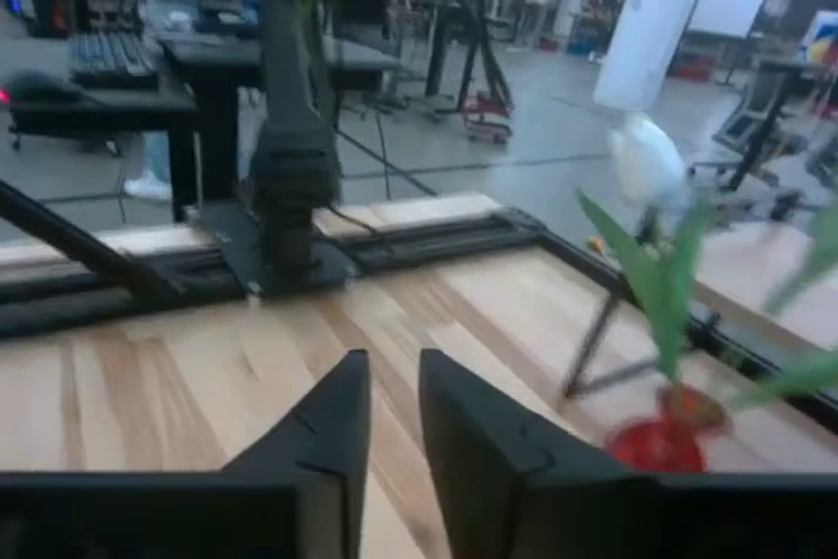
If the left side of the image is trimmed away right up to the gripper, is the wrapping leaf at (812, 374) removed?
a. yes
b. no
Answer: b
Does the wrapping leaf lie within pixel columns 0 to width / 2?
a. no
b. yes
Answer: a
